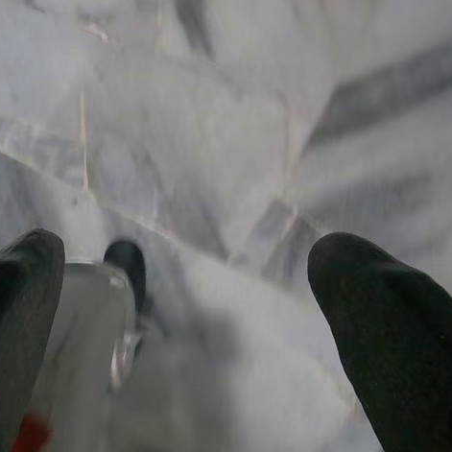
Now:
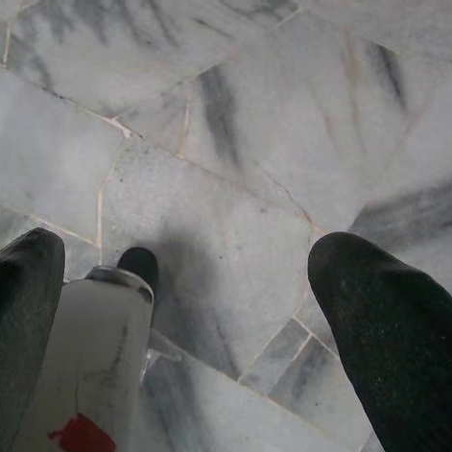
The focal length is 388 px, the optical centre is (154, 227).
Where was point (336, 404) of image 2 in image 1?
hidden
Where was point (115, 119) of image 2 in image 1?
[93, 26]
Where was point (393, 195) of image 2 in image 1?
[367, 73]
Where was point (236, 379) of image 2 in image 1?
[226, 261]
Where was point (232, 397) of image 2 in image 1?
[223, 280]
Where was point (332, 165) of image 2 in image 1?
[303, 49]
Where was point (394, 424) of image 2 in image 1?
on the gripper
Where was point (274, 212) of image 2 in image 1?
[250, 97]
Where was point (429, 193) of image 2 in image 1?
[402, 68]
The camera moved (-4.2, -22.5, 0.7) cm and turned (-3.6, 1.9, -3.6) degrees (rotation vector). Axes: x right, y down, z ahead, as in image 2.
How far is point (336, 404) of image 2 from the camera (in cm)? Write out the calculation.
In image 1: hidden, so can't triangulate
Depth by eye ≈ 62.6 cm
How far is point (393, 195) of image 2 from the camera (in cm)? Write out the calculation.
In image 1: (367, 73)
Lens distortion: small
With the camera's turn undone = (367, 73) rotated by (3.6, -1.9, 3.6) degrees = (366, 61)
Disparity in y = 61 - 195 = -134 px
Pixels from centre = 61 - 227 = -166 px
Depth = (focal length * move down - pixels from centre * move ahead) / disparity = (388 * (-22.5) - (-166) * 0.7) / (-134) = (-8730 - (-116.2)) / (-134) = -8613.8 / (-134) = 64.3 cm
